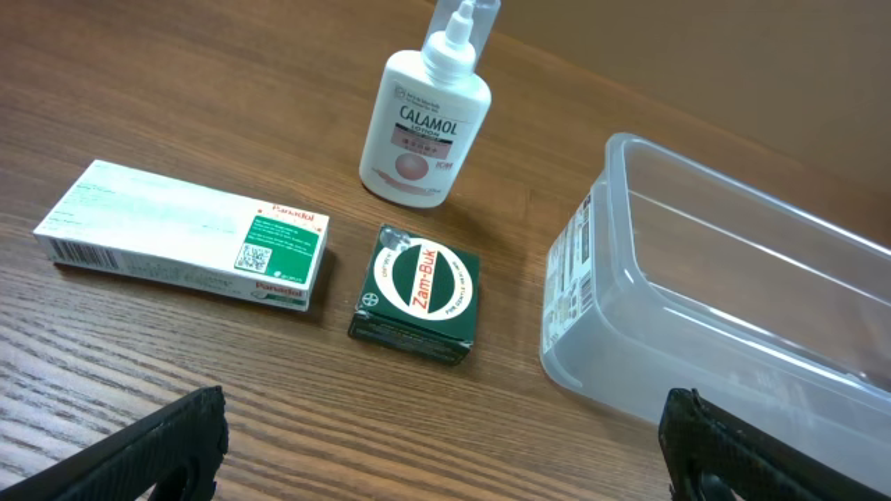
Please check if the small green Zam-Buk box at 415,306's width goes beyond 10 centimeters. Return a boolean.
False
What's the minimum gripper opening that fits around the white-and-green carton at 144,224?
5.1 centimeters.
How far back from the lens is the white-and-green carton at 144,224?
20.9 centimeters.
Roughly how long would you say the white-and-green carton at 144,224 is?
12.0 centimeters.
